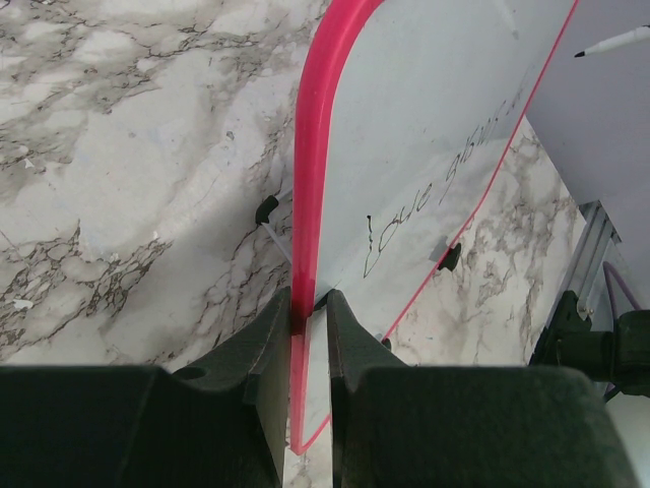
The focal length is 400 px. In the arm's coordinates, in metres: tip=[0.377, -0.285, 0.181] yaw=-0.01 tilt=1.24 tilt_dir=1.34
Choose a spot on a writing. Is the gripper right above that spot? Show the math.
Writing: pixel (431, 188)
Spot straight below the gripper: (194, 332)
Gap right in the image ≈ 0.073 m
Gap up in the image ≈ 0.066 m
Image right, in the arm's axes = (cos(yaw), sin(yaw)) = (cos(-0.01), sin(-0.01)) = (1.000, -0.010)
Image up, in the arm's axes = (-sin(yaw), cos(yaw)) = (0.010, 1.000)
Move = gap right · image right + gap up · image up = 0.073 · (1.000, -0.010) + 0.066 · (0.010, 1.000) = (0.074, 0.065) m
Target = tip + move = (0.377, -0.285) + (0.074, 0.065) = (0.451, -0.220) m
Length of the move = √(0.074² + 0.065²) = 0.098 m
Lined up (within 0.02 m)? 0.098 ≥ 0.02, so no
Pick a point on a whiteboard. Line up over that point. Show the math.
Whiteboard: pixel (427, 122)
Spot straight below the gripper: (194, 332)
Gap right in the image ≈ 0.024 m
Gap up in the image ≈ 0.062 m
Image right, in the arm's axes = (cos(yaw), sin(yaw)) = (cos(-0.01), sin(-0.01)) = (1.000, -0.010)
Image up, in the arm's axes = (-sin(yaw), cos(yaw)) = (0.010, 1.000)
Move = gap right · image right + gap up · image up = 0.024 · (1.000, -0.010) + 0.062 · (0.010, 1.000) = (0.025, 0.062) m
Target = tip + move = (0.377, -0.285) + (0.025, 0.062) = (0.402, -0.223) m
Length of the move = √(0.025² + 0.062²) = 0.067 m
Lined up before moving (within 0.02 m)? 0.067 ≥ 0.02, so no
